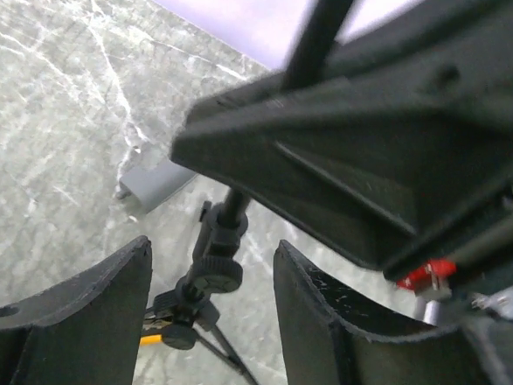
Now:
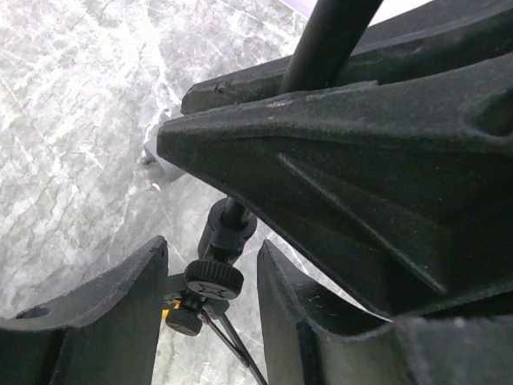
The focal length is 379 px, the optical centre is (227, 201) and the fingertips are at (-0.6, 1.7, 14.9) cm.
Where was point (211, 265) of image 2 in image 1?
[215, 260]
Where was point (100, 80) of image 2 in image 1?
[68, 122]
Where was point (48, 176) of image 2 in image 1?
[24, 217]
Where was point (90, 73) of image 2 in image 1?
[58, 117]
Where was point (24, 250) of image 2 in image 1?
[4, 293]
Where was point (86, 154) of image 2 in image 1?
[61, 193]
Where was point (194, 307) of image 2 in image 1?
[187, 321]
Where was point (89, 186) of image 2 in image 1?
[67, 224]
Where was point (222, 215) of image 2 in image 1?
[218, 217]
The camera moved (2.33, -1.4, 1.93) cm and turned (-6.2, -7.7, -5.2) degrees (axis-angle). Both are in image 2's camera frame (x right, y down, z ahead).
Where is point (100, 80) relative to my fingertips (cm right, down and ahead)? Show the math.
In image 1: (68, 122)
Lens distortion: small
With the camera's turn undone = (68, 122) rotated by (6.2, 7.7, 5.2) degrees = (131, 71)
Disparity in x = 131 − 100 = 31 px
Pixels from centre = 131 − 227 = -96 px
Depth = (focal length × move right − pixels from centre × move ahead) / disparity = (379 × 2.33 − (-96) × 1.93) / 31 = (883.07 − (-185.28)) / 31 = 1068.35 / 31 = 34.5 cm
Right of the camera ≈ -11.7 cm
Down from the camera ≈ -11.1 cm
Offset = (right, down, depth) − fingertips = (-11.7, -11.1, 34.5) − (-0.6, 1.7, 14.9) = (-11.1, -12.8, 19.6) cm
Between the fingers? no
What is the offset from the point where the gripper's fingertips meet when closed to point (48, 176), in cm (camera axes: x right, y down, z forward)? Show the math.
In image 1: (24, 217)
Lens distortion: small
With the camera's turn undone = (24, 217) rotated by (6.2, 7.7, 5.2) degrees = (86, 161)
Disparity in x = 86 − 48 = 38 px
Pixels from centre = 86 − 227 = -141 px
Depth = (focal length × move right − pixels from centre × move ahead) / disparity = (379 × 2.33 − (-141) × 1.93) / 38 = (883.07 − (-272.13)) / 38 = 1155.2 / 38 = 30.4 cm
Right of the camera ≈ -14.6 cm
Down from the camera ≈ -2.0 cm
Offset = (right, down, depth) − fingertips = (-14.6, -2.0, 30.4) − (-0.6, 1.7, 14.9) = (-14.0, -3.7, 15.5) cm
Between the fingers? no
